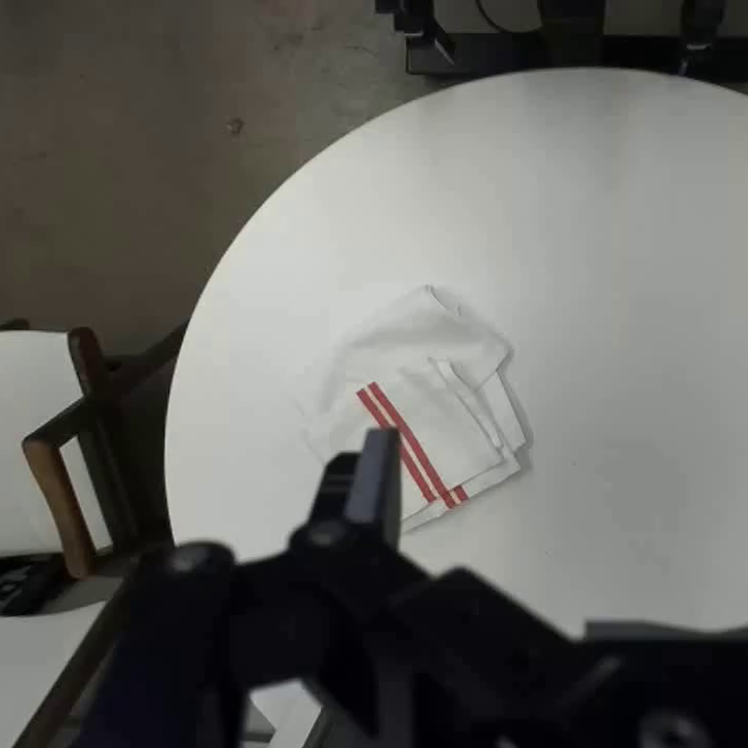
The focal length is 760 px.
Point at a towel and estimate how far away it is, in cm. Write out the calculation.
Pixel: (442, 415)
Opposite edges: (349, 340), (505, 479)
Span in pixels = √((505 - 349)² + (479 - 340)²) = 209 px
Physical span ≈ 22.0 cm
Distance from the camera = focal length × physical span / span in pixels = 760 × 22.0 / 209 = 80.0 cm
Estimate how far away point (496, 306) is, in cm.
77.0
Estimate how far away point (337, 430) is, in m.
0.826
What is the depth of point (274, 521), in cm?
88.0
